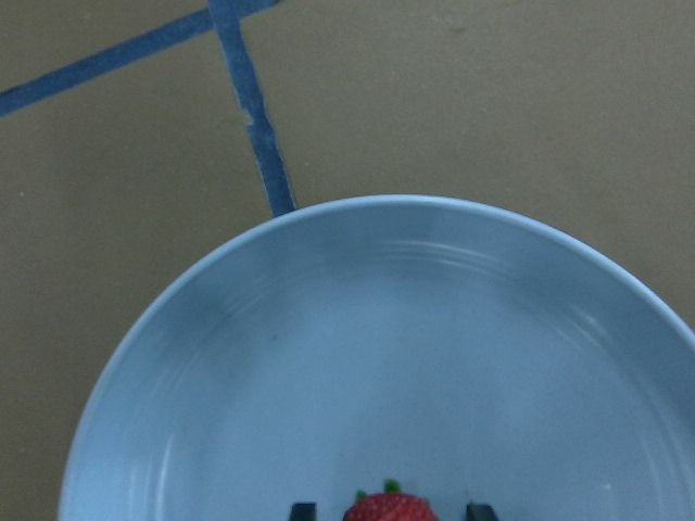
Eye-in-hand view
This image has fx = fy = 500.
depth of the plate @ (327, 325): 6.6 inches
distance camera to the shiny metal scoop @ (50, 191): No shiny metal scoop in this image
